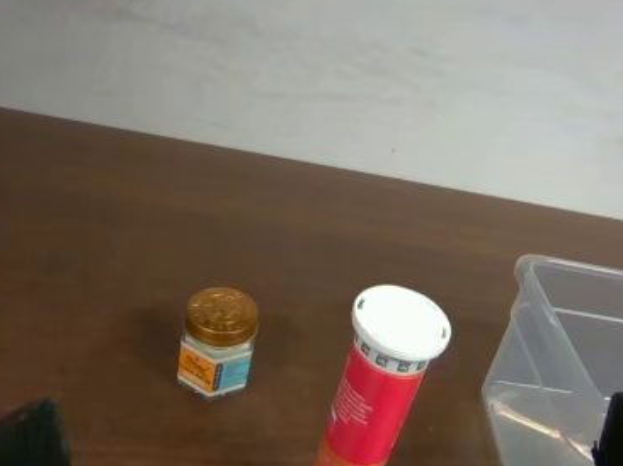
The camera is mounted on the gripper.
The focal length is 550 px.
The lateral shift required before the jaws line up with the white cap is 0.021 metres to the right.
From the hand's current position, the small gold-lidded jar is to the left.
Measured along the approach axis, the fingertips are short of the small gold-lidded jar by 0.180 metres.
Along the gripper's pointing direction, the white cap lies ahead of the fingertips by 0.079 metres.
